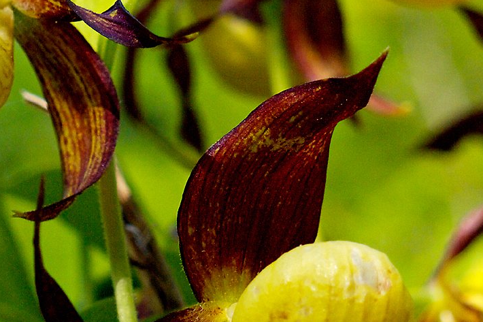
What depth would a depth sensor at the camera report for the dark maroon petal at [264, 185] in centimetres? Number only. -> 16.6
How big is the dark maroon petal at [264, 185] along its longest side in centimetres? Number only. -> 4.8
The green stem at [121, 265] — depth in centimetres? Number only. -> 18.8
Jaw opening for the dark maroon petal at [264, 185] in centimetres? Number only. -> 2.1
